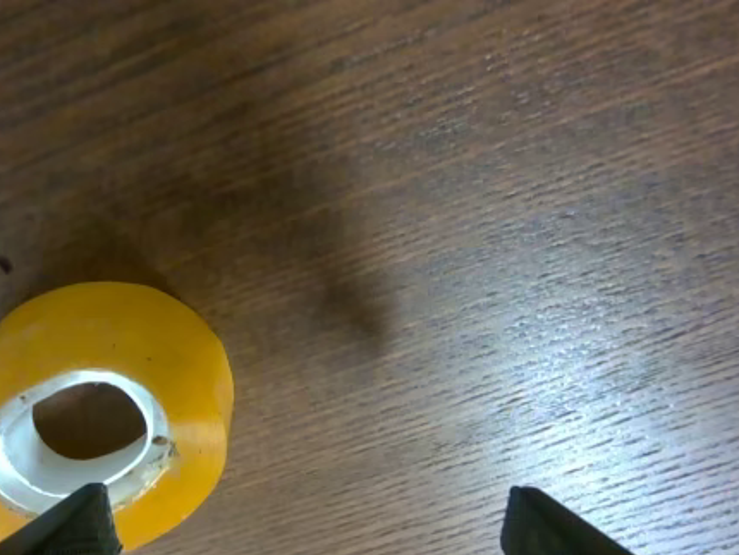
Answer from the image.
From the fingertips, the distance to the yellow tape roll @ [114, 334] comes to 1.8 in.
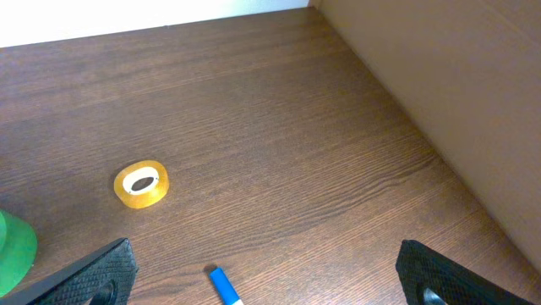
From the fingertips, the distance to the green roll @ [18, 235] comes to 11.5 in.
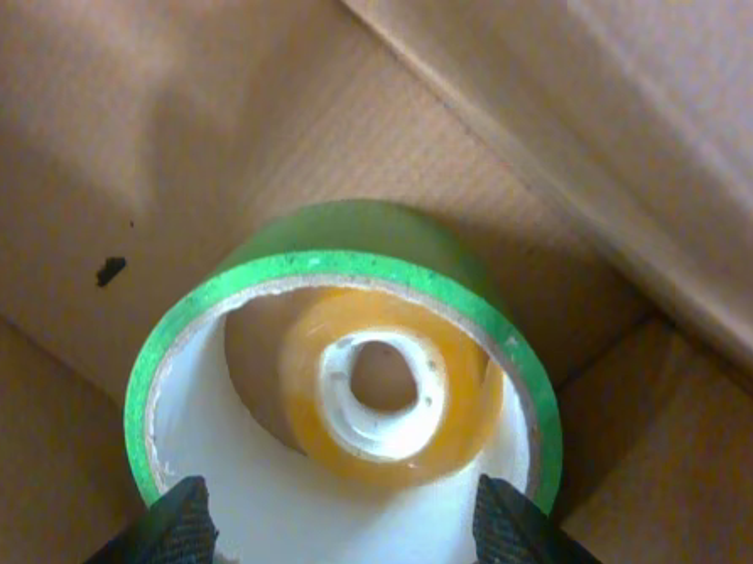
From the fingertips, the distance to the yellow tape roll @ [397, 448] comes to 2.5 in.
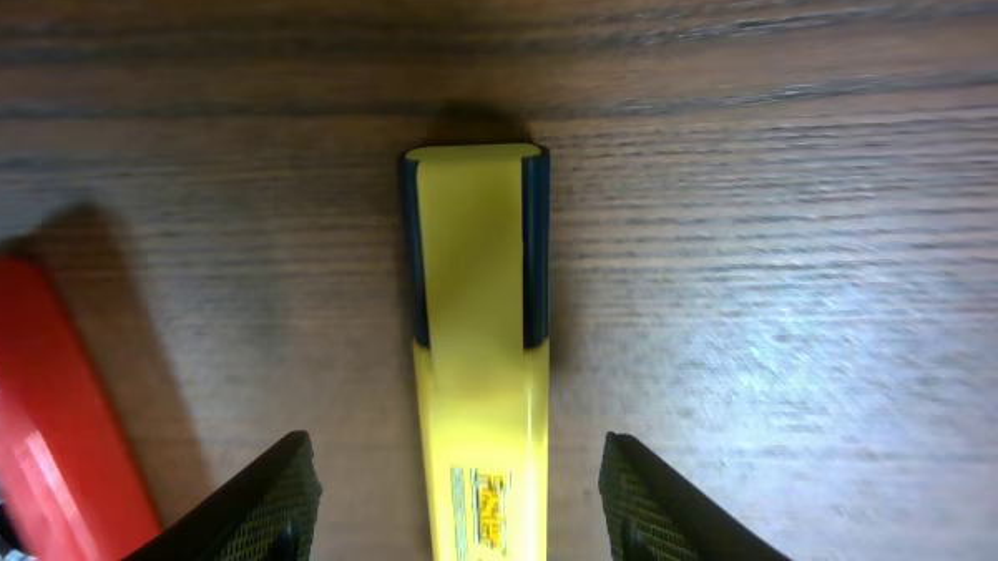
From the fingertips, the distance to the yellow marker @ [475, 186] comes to 1.9 in.
